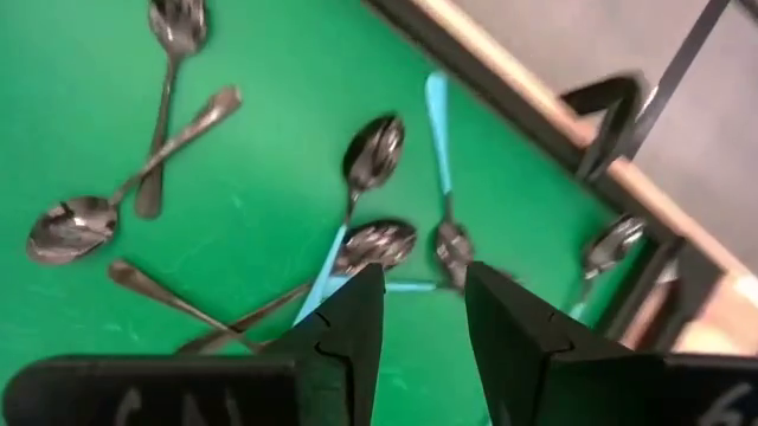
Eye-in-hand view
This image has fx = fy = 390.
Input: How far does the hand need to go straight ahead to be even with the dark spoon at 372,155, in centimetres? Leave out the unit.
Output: 19.8
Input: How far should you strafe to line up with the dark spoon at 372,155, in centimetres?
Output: left: 1.8
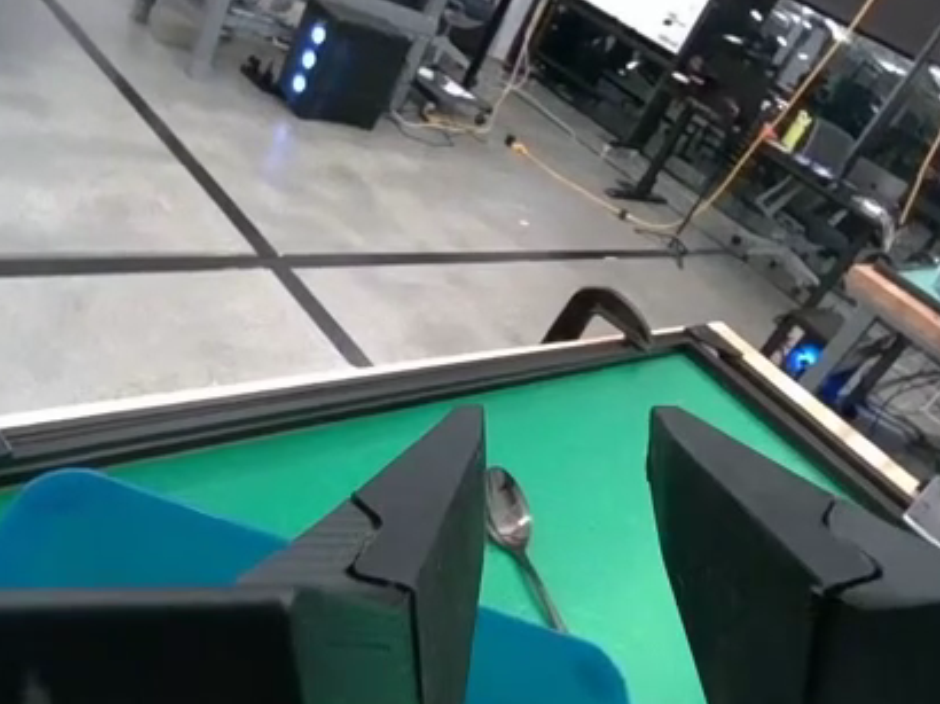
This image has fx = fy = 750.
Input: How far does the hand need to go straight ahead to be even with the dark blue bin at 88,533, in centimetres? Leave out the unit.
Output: 14.1
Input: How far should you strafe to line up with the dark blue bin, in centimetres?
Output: left: 17.0
